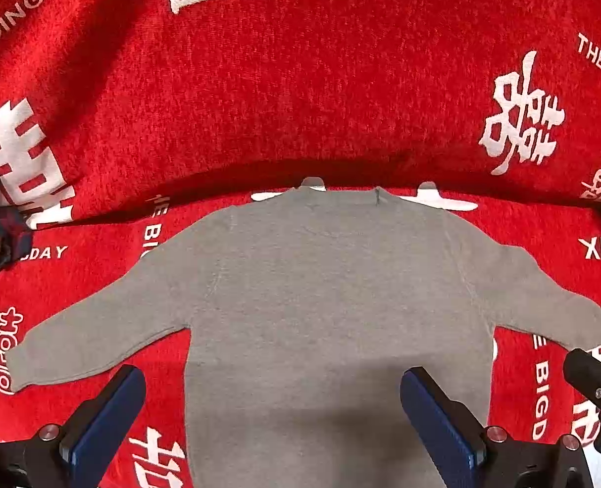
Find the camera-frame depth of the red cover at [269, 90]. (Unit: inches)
13.3 inches
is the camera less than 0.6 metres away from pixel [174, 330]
Yes
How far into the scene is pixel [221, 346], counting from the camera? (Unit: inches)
14.4 inches
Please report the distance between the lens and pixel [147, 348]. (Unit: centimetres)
37.6 centimetres
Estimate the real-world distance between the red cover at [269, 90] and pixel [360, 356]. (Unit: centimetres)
34.6 centimetres
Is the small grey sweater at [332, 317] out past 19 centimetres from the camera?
Yes
